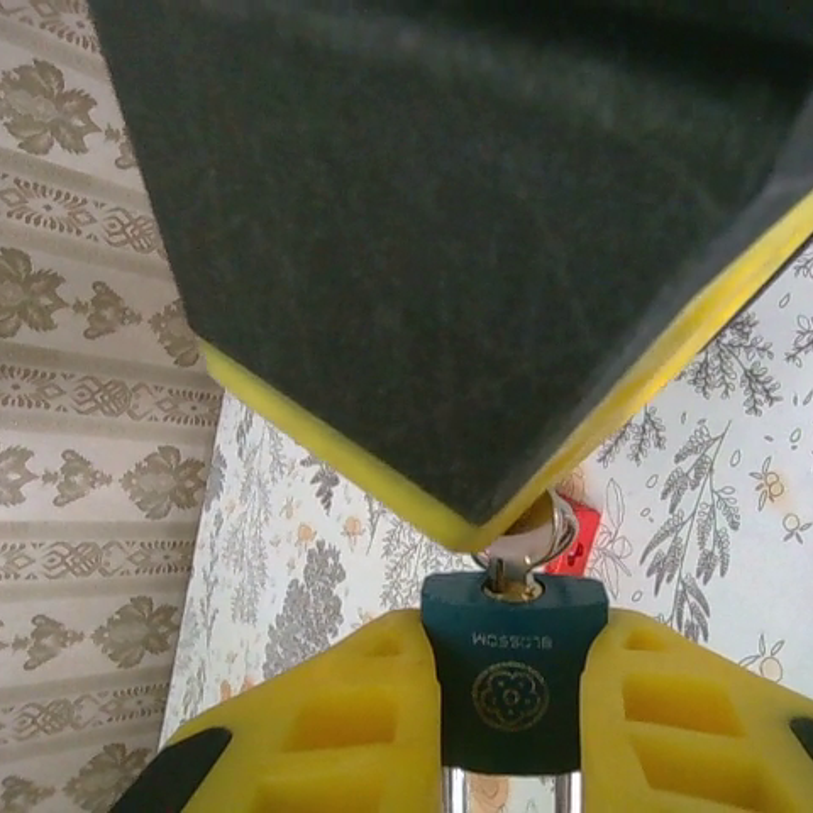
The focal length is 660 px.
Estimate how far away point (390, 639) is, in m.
0.08
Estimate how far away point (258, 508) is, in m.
0.51
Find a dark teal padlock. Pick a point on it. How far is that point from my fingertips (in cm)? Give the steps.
Where the fingertips would meet: pixel (509, 649), depth ≈ 9.4 cm
Dark teal padlock: pixel (512, 647), depth ≈ 8.2 cm
Ahead = object depth - fingertip depth = 8.2 - 9.4 = -1.2 cm
Right of the fingertips ≈ 0.0 cm
Down from the fingertips ≈ -0.4 cm
Straight-line distance = sqrt(ahead^2 + right^2 + down^2) = sqrt((-1.2)^2 + 0.0^2 + (-0.4)^2) = 1.3 cm
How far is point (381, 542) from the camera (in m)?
0.40
